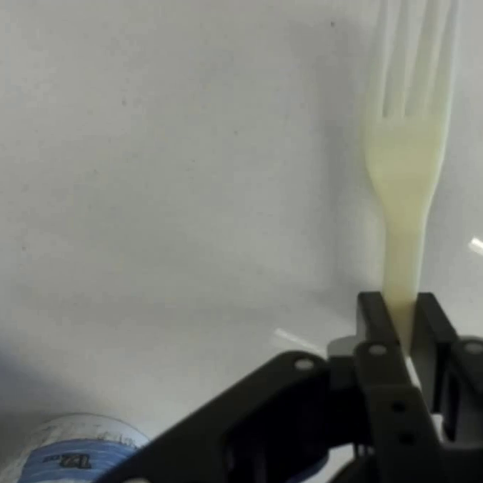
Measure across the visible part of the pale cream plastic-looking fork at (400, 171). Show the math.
Actual span: about 2.1 cm
Edges: (366, 168), (439, 175)
Span in pixels = sqrt((439 - 366)^2 + (175 - 168)^2) = 73 px
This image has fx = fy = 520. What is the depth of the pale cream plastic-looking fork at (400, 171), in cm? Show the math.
Depth = focal length * actual span / span in pixels = 520 * 2.1 / 73 = 15.0 cm
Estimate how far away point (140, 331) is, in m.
0.189
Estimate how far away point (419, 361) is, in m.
0.153
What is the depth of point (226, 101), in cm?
16.2
